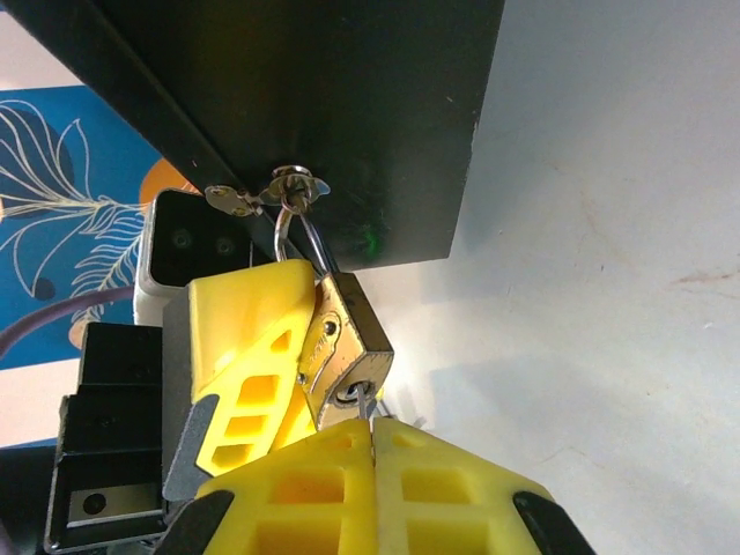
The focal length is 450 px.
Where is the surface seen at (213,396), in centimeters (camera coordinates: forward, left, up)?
(10.7, 3.6, -2.9)

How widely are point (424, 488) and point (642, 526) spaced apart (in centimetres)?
11.4

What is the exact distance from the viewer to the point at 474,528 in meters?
0.059

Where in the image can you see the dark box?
(347, 93)

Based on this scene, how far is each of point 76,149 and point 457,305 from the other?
67.5 cm

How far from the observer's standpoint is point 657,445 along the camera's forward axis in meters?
0.131

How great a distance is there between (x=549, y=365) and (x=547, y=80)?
109 millimetres

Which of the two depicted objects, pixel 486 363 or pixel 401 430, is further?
pixel 486 363

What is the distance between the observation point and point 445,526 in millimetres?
59

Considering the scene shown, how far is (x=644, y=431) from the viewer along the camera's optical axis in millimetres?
136

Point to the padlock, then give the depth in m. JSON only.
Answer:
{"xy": [347, 341], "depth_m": 0.097}

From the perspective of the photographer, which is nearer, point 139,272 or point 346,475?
point 346,475

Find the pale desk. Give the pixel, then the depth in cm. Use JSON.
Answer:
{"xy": [601, 231], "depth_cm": 14.2}

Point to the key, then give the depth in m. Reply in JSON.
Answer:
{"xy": [365, 405], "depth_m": 0.105}

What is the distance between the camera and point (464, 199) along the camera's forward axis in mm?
248

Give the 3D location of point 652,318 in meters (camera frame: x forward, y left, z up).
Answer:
(0.126, -0.081, -0.012)

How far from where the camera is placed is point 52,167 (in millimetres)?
681

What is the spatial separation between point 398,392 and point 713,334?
41.9 centimetres

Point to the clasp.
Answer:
(289,191)

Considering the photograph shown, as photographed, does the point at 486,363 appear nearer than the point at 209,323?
No

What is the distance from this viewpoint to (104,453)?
138 millimetres

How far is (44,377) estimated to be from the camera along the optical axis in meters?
0.713
